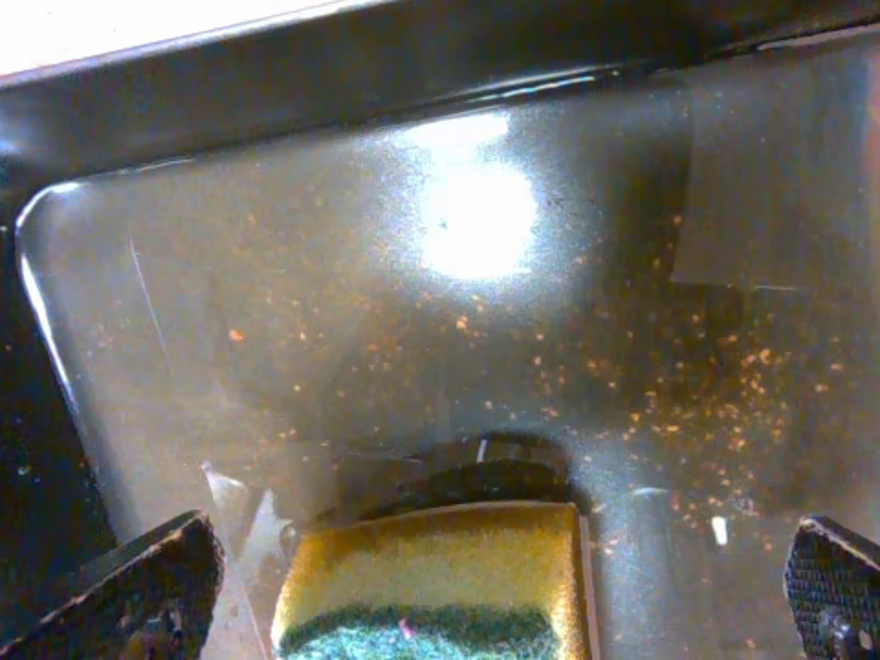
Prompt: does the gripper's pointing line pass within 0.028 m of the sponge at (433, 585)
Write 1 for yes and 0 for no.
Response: 1

